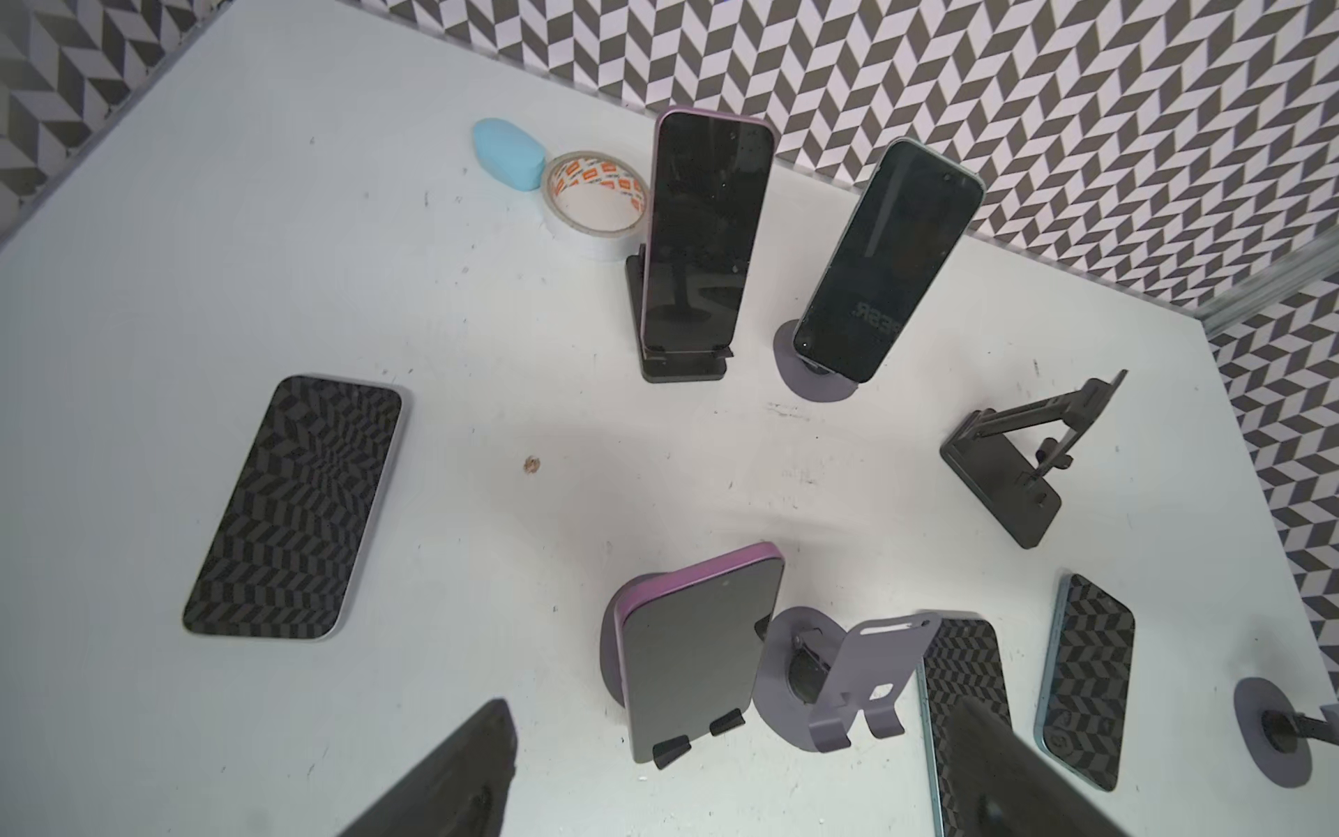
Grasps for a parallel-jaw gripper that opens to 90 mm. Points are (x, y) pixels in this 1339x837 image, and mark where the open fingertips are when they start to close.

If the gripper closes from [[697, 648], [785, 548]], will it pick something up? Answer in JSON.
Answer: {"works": false, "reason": "slips"}

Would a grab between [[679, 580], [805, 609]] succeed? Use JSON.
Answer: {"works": false, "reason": "finger_hits_object"}

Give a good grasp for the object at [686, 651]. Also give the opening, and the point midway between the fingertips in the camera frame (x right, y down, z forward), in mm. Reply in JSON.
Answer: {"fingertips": [[720, 527], [769, 668]], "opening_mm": 60, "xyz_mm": [10, 58, 210]}

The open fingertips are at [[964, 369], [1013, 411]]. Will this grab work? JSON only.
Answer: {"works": false, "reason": "finger_hits_object"}

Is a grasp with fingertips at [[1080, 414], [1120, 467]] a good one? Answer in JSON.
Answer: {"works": false, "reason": "finger_hits_object"}

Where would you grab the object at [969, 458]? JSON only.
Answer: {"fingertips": [[1050, 377], [1103, 439]]}

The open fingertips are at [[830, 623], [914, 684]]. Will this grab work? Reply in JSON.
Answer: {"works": false, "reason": "slips"}

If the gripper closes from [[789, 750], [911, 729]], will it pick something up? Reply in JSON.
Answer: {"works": true}

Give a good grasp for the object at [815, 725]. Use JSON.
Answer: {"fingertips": [[809, 661], [937, 649]]}

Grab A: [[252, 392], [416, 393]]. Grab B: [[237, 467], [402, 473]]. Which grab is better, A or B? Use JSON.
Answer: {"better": "B", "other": "off_balance"}

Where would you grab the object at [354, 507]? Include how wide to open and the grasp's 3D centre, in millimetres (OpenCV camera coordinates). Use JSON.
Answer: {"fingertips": [[222, 492], [397, 506]], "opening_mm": 90, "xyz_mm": [-248, 25, 282]}

